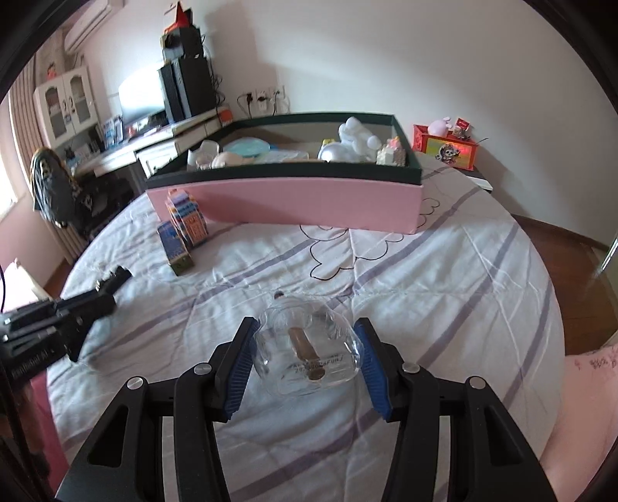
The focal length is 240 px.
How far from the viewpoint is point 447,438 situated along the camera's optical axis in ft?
0.246

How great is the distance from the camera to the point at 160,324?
5.63 inches

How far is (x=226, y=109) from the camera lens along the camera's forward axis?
1.142 m

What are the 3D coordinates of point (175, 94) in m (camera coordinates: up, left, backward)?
(0.875, 0.663, -0.858)

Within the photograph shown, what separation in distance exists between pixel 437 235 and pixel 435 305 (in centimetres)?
7.4

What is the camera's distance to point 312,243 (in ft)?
0.614

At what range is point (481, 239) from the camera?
168mm

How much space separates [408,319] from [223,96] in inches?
61.94

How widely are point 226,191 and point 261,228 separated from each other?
47mm

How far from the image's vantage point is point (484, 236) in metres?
0.169

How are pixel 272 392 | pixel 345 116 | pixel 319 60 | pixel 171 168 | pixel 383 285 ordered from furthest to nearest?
1. pixel 319 60
2. pixel 345 116
3. pixel 171 168
4. pixel 383 285
5. pixel 272 392

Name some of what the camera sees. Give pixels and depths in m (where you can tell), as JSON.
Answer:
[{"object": "red box", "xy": [446, 149], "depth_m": 0.933}, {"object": "blue card box", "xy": [176, 247], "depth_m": 0.184}, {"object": "clear glass bottle", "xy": [309, 348]}]

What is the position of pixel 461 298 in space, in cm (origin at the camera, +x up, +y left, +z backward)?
(-2.2, -10.4, -13.2)

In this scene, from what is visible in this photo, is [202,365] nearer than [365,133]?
Yes

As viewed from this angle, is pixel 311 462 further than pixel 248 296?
No

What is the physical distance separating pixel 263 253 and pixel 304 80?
4.272 ft

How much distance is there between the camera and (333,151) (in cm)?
22.4

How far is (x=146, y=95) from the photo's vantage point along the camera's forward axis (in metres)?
1.001
